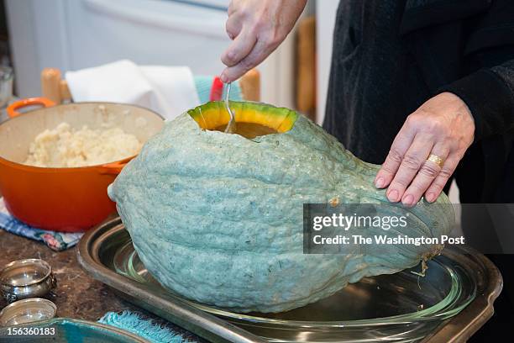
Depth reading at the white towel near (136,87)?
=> 1.82 m
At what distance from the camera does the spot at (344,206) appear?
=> 1.22 m
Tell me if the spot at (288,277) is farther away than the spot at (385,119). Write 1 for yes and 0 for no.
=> 0
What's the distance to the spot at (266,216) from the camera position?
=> 1.19 m
